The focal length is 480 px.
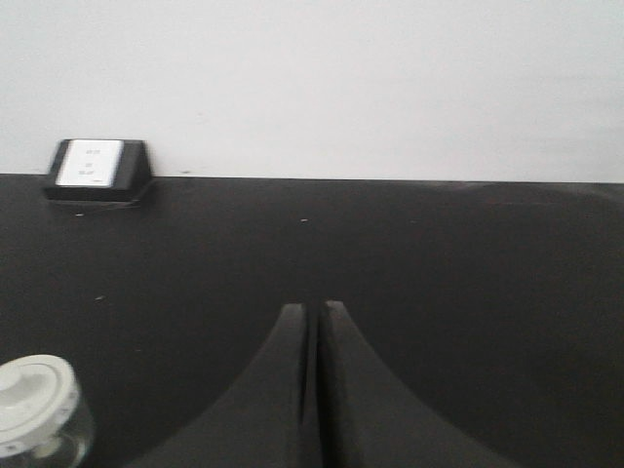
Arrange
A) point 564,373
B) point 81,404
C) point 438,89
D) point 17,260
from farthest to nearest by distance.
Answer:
point 438,89, point 17,260, point 564,373, point 81,404

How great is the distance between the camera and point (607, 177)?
0.788 m

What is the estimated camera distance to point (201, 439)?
0.067 meters

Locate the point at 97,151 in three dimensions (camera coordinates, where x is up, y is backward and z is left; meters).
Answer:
(0.107, -0.787, 0.347)

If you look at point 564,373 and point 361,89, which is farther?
point 361,89

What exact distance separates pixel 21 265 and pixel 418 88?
60.6 centimetres

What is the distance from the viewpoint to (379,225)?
0.691 m

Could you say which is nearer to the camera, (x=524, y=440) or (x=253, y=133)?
(x=524, y=440)

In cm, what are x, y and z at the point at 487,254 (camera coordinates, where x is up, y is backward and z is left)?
(-4.9, -63.0, -23.0)

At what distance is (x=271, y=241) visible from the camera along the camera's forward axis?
0.665m

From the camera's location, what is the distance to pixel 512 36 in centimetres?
67.4

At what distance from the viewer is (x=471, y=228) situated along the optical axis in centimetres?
68.1

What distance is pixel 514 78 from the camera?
2.316ft

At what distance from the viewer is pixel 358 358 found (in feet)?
0.294

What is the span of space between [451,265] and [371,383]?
0.560 meters

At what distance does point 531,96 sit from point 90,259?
67.0 centimetres

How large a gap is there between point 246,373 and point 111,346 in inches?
19.08

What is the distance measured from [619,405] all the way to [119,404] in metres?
0.460

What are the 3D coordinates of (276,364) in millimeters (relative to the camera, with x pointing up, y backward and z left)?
(-27, -88, 6)

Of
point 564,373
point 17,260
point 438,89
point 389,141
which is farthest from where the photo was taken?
point 389,141

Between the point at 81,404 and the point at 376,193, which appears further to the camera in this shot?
the point at 376,193

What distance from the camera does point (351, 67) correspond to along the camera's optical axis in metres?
0.713

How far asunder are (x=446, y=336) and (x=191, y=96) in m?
0.521
